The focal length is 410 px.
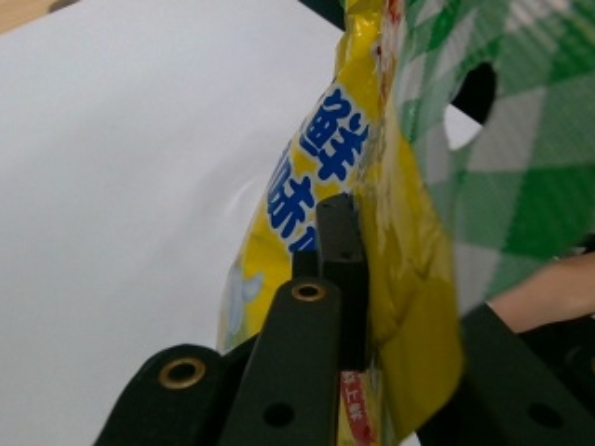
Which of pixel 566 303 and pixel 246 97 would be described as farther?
pixel 246 97

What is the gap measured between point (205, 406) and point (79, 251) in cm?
27.9

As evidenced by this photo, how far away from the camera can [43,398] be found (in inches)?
9.64

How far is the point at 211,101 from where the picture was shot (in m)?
0.406

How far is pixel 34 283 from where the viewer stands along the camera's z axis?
0.275 m

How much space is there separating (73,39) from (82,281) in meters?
0.246

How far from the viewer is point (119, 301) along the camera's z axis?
0.287 m

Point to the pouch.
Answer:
[382,242]

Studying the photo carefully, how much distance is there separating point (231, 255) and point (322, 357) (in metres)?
0.277

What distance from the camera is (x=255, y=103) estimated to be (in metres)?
0.425

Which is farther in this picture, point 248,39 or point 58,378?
point 248,39

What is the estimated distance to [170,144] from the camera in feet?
1.199

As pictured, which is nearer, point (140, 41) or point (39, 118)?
point (39, 118)

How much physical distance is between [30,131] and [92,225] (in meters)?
0.099

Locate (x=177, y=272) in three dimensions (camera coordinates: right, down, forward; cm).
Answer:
(-9.1, 3.8, 31.1)

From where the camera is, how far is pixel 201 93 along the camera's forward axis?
1.332ft

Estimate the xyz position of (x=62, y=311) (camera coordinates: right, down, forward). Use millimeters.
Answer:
(-156, 59, 272)

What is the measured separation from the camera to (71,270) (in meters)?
0.286
